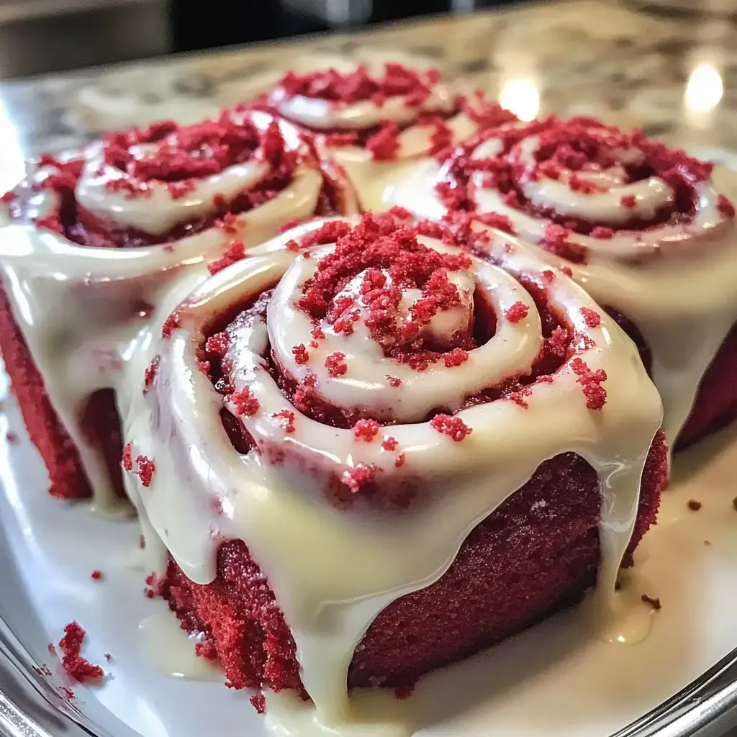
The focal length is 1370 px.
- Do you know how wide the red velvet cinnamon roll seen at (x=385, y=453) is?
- 9.0 cm
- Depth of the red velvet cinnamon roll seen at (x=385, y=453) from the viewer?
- 22.1 cm
